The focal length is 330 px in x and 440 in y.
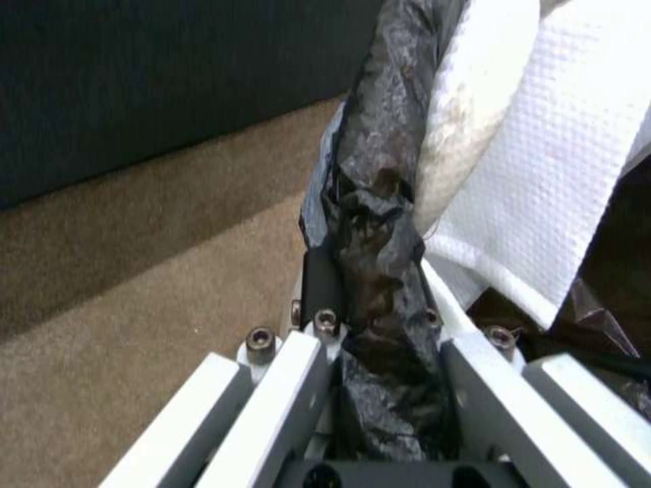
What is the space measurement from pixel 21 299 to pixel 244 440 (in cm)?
47.5

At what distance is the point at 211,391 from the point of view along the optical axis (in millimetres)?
75

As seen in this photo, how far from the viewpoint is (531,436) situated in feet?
0.199

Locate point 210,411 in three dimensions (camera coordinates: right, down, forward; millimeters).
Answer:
(-25, 27, 71)

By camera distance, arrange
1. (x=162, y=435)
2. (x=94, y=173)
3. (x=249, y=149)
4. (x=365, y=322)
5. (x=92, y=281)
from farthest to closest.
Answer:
(x=249, y=149)
(x=92, y=281)
(x=94, y=173)
(x=365, y=322)
(x=162, y=435)

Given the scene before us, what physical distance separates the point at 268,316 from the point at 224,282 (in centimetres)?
7.3

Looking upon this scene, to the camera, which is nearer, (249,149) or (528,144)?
(528,144)

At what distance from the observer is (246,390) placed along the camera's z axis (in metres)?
0.084

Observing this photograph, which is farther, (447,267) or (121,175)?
(121,175)

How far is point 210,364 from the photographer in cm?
8.2

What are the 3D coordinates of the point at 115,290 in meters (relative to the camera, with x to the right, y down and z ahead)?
(-0.272, 0.047, 0.426)

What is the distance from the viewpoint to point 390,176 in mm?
93

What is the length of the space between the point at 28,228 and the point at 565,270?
0.561 metres

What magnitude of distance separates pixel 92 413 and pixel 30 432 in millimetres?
55

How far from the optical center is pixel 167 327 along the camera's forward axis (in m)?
0.431

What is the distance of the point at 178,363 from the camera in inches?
16.47

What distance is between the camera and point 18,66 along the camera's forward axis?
21.3 cm

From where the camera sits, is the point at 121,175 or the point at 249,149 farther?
the point at 249,149

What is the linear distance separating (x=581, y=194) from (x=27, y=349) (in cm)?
51.7

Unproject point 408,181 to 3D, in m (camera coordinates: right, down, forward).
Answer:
(0.024, -0.013, 0.096)

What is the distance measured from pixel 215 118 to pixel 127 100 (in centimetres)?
7.9

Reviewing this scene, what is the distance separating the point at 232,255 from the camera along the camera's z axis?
1.639 feet

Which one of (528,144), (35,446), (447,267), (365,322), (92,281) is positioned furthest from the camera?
(92,281)
